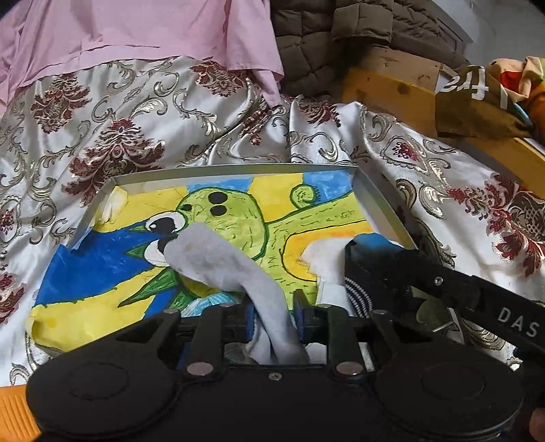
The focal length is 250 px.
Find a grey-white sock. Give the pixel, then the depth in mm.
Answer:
(218,261), 151 mm

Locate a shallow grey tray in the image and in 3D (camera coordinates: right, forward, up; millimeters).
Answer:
[372, 198], at (125, 312, 47)

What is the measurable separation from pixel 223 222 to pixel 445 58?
0.688 metres

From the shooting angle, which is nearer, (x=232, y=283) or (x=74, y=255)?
(x=232, y=283)

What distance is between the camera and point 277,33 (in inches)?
20.13

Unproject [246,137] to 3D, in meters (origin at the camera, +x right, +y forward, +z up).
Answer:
(-0.057, 0.458, 0.185)

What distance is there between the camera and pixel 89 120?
0.338 metres

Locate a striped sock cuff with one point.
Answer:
(357, 296)

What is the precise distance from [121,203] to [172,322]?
28.2 centimetres

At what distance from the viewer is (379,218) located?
0.967 feet

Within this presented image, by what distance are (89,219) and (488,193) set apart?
51.1 centimetres

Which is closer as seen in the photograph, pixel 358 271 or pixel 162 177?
pixel 358 271

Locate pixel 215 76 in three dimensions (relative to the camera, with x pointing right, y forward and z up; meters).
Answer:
(-0.126, 0.451, 0.332)

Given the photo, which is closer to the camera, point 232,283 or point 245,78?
point 232,283

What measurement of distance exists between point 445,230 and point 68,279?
384 mm

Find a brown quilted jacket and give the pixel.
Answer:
[324,40]

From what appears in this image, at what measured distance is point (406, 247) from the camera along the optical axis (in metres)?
0.244

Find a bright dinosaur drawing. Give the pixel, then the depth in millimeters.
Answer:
[238, 218], 297 millimeters

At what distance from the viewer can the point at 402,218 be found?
267 millimetres

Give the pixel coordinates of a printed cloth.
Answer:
(483,101)

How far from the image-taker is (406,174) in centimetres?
27.3

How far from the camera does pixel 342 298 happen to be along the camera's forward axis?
207 millimetres

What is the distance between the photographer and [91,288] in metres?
0.201
